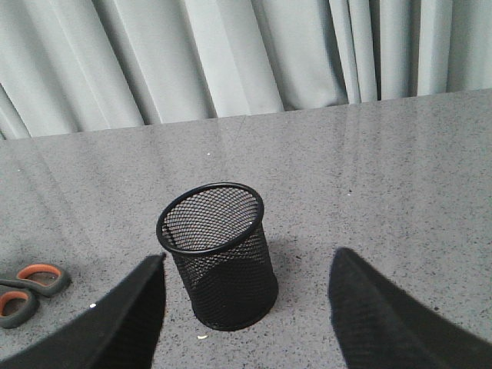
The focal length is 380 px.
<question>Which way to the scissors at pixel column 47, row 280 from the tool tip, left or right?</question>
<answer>Left.</answer>
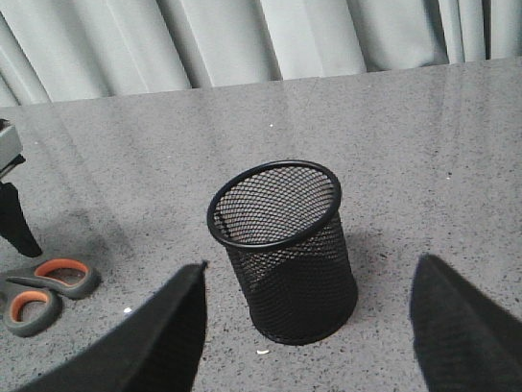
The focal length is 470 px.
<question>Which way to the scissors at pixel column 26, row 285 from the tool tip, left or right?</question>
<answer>Left.</answer>
